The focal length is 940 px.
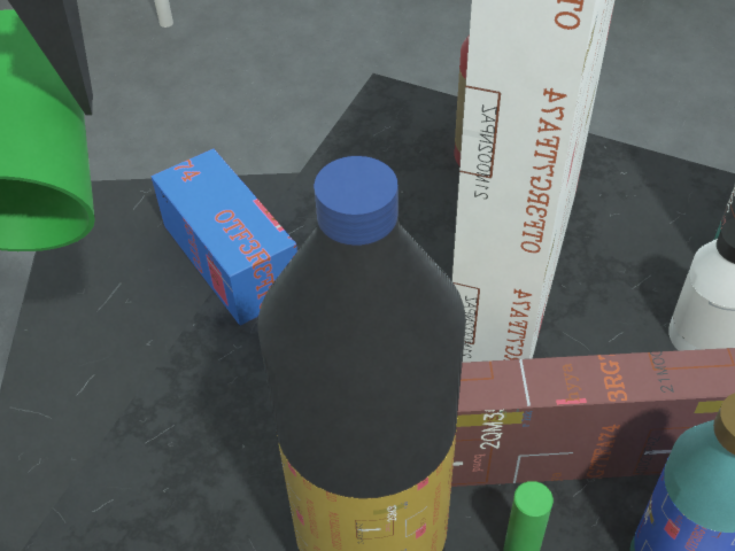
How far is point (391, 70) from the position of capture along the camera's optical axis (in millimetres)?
1846

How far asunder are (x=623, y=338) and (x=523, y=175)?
0.758 feet

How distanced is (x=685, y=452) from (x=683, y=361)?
9.0 cm

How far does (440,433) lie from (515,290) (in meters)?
0.169

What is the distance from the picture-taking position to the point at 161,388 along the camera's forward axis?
25.88 inches

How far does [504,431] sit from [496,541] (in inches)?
3.01

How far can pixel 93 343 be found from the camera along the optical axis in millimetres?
685

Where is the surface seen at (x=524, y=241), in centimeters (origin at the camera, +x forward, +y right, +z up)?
(53.0, 8.8, 1.9)

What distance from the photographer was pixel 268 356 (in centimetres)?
38.6

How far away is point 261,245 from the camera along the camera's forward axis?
66.6 cm

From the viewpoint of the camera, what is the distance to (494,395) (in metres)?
0.540

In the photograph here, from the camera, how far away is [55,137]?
492 millimetres

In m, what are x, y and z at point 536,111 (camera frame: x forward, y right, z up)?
(0.460, 0.083, 0.080)

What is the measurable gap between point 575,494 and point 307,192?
33.1cm

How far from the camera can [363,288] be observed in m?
0.352

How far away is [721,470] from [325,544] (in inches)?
7.88

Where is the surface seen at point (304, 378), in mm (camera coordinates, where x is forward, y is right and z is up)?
(373, -25, -41)

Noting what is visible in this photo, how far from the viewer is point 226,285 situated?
26.26 inches
